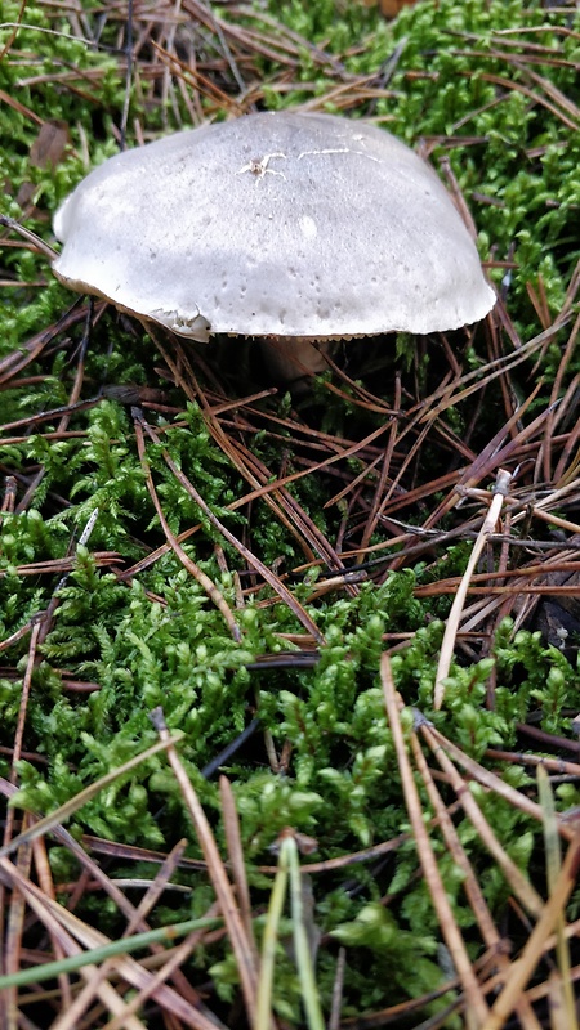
Input: What's the distance between the small stick @ (464,582) and the mushroom @ (273,234)? A rough figure will do.
Output: ~66 millimetres
Input: I wonder if the small stick @ (464,582) is further away from the camera than the spot at (396,465). (Y/N)
Output: N
Input: Straight-line distance, the spot at (105,461) to the spot at (152,207)? A rough figure will do.
Output: ~46 millimetres
Input: Given the spot at (558,394) and the spot at (152,207), return the one closer to the camera.
Output: The spot at (152,207)
Input: At what distance from the camera does the mushroom appear? A rough figure will do.
Output: ~145 millimetres
